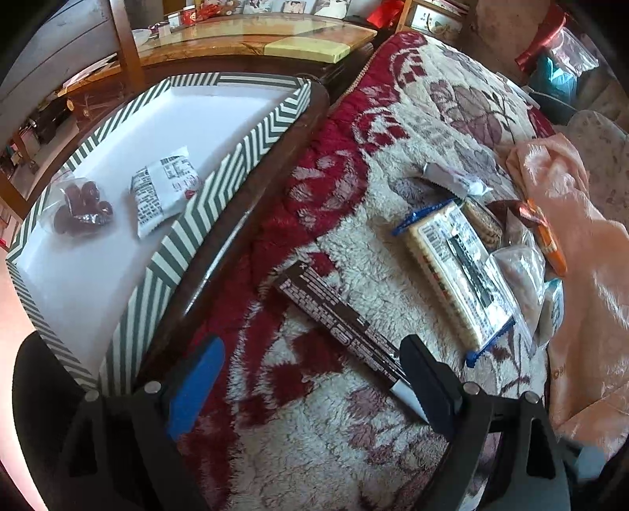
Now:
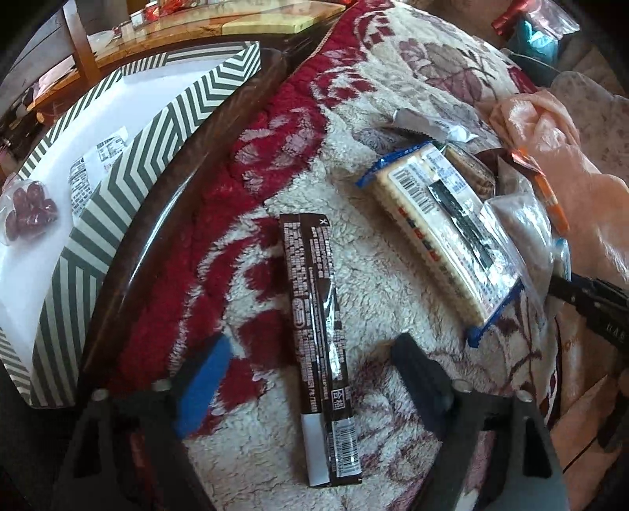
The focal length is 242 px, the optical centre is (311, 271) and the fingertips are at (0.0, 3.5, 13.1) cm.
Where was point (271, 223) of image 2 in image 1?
[323, 258]
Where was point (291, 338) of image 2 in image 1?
[335, 350]
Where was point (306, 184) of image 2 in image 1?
[351, 227]
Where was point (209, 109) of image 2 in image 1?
[268, 145]
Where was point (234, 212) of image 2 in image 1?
[291, 244]
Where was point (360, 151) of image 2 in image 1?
[396, 202]
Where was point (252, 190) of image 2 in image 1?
[306, 226]
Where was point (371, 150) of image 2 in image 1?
[404, 200]
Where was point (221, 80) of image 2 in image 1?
[280, 118]
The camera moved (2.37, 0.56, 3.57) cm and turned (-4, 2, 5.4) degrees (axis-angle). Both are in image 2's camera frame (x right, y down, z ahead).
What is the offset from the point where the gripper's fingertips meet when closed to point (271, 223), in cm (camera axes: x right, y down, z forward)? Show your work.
Same point in image 1: (323, 258)
Lens distortion: small
With the camera's turn undone = (323, 258) rotated by (4, -2, -5.4) degrees = (313, 240)
Shift in x = 313 - 271 = 42 px
Pixels from centre = 313 - 311 = 2 px
Depth = (focal length * move right - pixels from centre * move ahead) / shift = (242 * 2.37 - 2 * 3.57) / 42 = (573.54 - 7.14) / 42 = 566.4 / 42 = 13.5 cm
Right of the camera = (x - centre x) * depth / focal length = (271 - 311) * 13.5 / 242 = -2.2 cm
Down from the camera = (y - centre y) * depth / focal length = (223 - 271) * 13.5 / 242 = -2.7 cm
Offset = (right, down, depth) - fingertips = (-2.2, -2.7, 13.5) - (0.0, 3.5, 13.1) = (-2.2, -6.2, 0.4) cm
Between the fingers? no
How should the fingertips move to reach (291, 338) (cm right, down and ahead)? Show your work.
Same point in image 1: (335, 350)
Lens distortion: small
With the camera's turn undone = (335, 350) rotated by (4, -2, -5.4) degrees = (332, 329)
Shift in x = 332 - 291 = 41 px
Pixels from centre = 332 - 311 = 21 px
Depth = (focal length * move right - pixels from centre * move ahead) / shift = (242 * 2.37 - 21 * 3.57) / 41 = (573.54 - 74.97) / 41 = 498.57 / 41 = 12.2 cm
Right of the camera = (x - centre x) * depth / focal length = (291 - 311) * 12.2 / 242 = -1.0 cm
Down from the camera = (y - centre y) * depth / focal length = (338 - 271) * 12.2 / 242 = 3.4 cm
Offset = (right, down, depth) - fingertips = (-1.0, 3.4, 12.2) - (0.0, 3.5, 13.1) = (-1.0, -0.1, -0.9) cm
Between the fingers? yes
